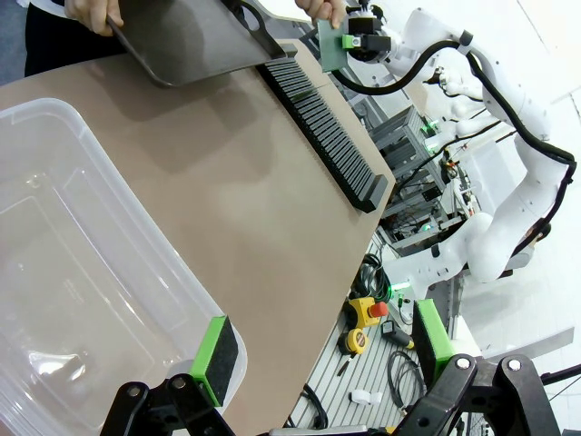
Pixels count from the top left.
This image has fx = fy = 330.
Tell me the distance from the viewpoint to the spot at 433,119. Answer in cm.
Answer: 254.6
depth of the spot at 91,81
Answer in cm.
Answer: 39.5
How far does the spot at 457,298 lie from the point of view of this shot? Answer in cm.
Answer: 146.2
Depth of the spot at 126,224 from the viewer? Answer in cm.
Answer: 29.0
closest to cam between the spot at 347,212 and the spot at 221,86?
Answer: spot at 221,86
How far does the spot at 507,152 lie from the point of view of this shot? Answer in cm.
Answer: 258.0
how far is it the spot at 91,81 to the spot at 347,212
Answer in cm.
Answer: 61.0
